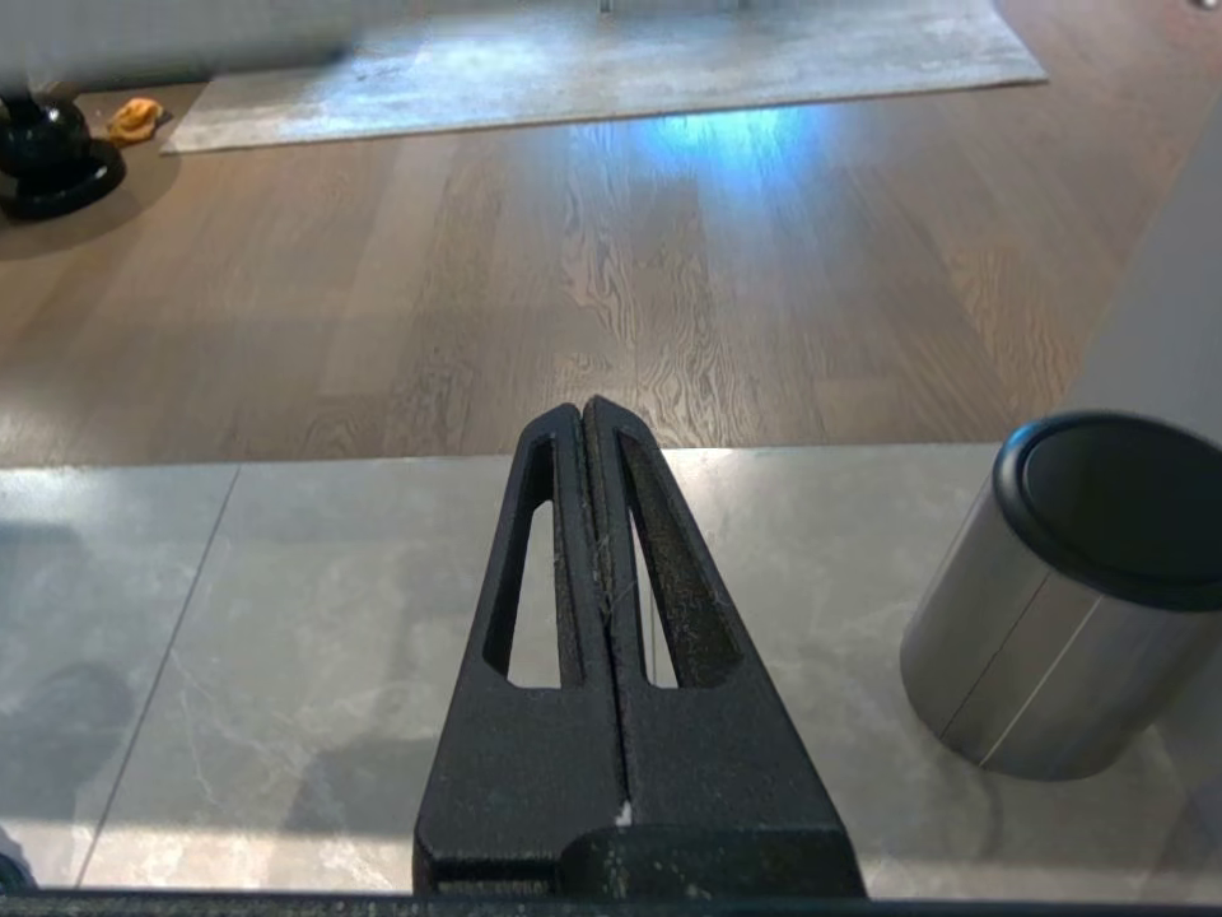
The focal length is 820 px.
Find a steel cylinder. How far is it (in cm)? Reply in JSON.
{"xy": [1087, 599], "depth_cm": 60.7}
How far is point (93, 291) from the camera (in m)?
1.538
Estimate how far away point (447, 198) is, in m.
1.611
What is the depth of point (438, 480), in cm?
112.0
